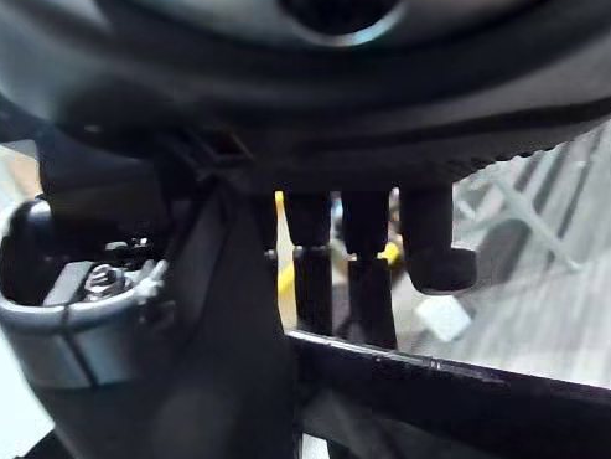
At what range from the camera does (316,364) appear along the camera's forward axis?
0.247 feet

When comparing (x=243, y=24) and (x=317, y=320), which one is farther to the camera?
(x=317, y=320)

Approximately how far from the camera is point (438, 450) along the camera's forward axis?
0.209 ft

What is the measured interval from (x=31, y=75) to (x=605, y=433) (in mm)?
90

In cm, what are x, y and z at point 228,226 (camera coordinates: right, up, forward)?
(-1.2, 0.0, 6.0)

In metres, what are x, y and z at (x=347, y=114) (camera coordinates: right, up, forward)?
(0.006, 0.016, 0.052)

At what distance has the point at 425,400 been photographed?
64 mm

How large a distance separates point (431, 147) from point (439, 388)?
0.04 metres

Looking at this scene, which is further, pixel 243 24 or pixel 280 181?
pixel 280 181

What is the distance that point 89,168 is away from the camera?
0.166 feet

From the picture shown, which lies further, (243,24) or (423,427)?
(423,427)

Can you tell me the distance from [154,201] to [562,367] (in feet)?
3.52

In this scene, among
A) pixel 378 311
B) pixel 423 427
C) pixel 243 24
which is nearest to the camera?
pixel 243 24

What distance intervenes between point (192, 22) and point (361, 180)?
0.04 metres

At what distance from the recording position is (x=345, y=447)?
0.07 m

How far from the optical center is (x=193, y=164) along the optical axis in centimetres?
5.5

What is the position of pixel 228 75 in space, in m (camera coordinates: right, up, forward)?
(-0.010, 0.019, 0.047)

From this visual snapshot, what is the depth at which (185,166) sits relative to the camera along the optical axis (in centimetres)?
5.4

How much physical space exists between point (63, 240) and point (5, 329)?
1.3cm

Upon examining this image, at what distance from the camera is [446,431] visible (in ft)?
0.20

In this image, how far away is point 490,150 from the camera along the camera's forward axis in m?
0.07

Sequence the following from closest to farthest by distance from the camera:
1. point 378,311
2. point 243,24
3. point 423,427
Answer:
1. point 243,24
2. point 423,427
3. point 378,311

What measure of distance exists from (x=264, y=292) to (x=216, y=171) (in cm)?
2.5
